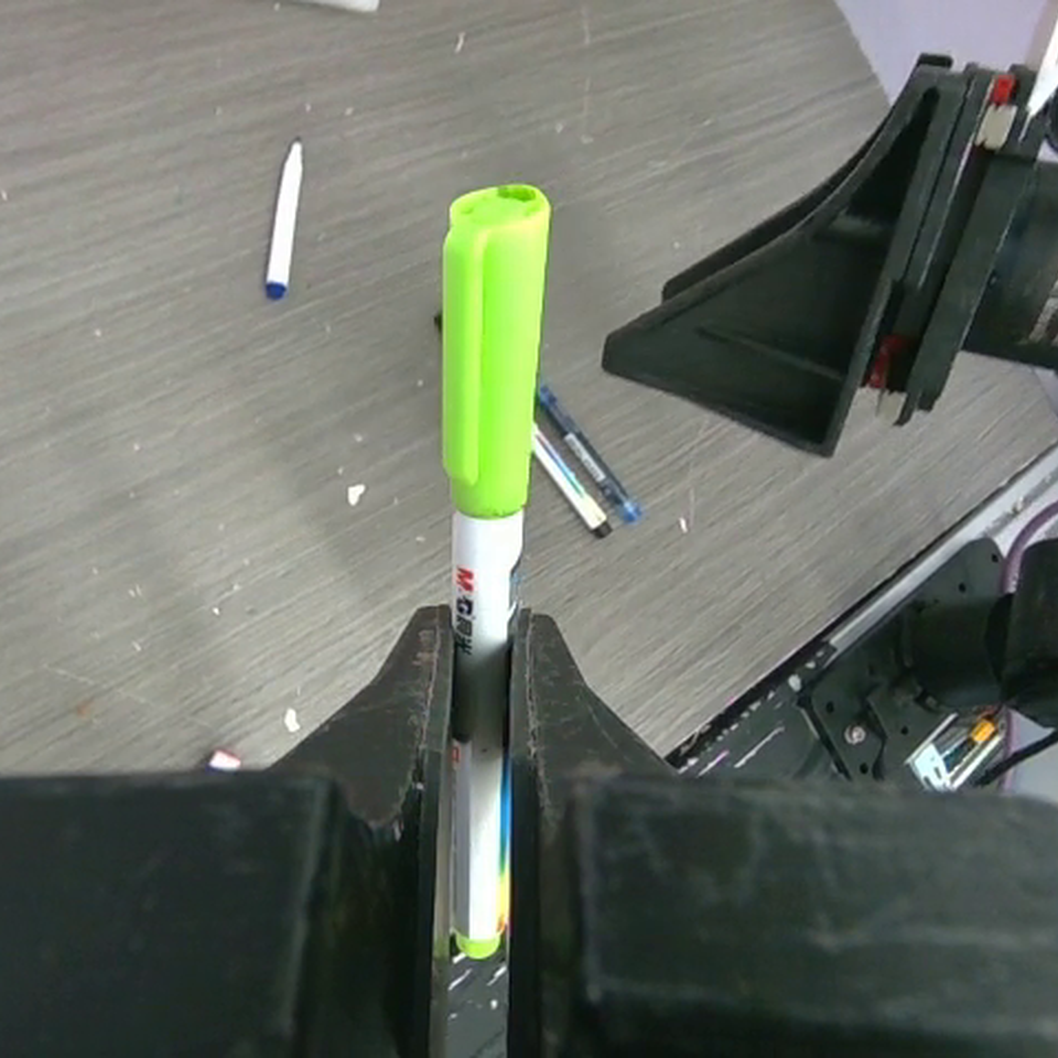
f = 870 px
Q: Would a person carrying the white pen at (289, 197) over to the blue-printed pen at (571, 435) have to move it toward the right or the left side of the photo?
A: right
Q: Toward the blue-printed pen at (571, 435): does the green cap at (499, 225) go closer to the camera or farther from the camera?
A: farther
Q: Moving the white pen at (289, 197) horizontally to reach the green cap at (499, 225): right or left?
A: right
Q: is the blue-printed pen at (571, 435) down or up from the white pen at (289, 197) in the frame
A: down
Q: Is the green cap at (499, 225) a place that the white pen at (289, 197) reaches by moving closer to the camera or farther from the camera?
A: closer
